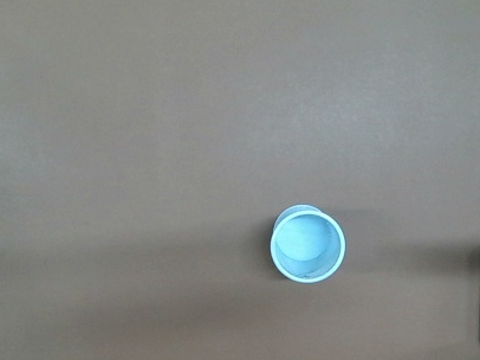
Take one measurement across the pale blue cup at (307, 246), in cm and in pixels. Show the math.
True size ≈ 9.5 cm
Endpoints: (307, 205), (307, 282)
Size in pixels = 282 - 205 = 77 px
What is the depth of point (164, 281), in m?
0.669
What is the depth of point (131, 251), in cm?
66.4
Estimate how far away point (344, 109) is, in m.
0.620
